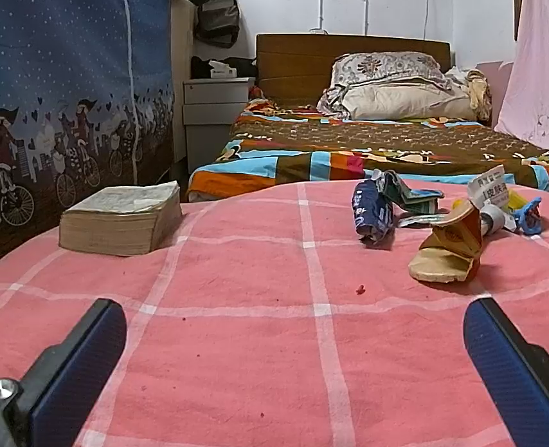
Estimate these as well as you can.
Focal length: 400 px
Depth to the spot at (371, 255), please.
roughly 0.287m

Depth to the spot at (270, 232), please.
roughly 0.334m

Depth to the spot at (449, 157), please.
roughly 1.184m

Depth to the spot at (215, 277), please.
roughly 0.264m

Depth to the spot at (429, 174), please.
roughly 0.862m

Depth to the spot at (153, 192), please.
roughly 0.384m

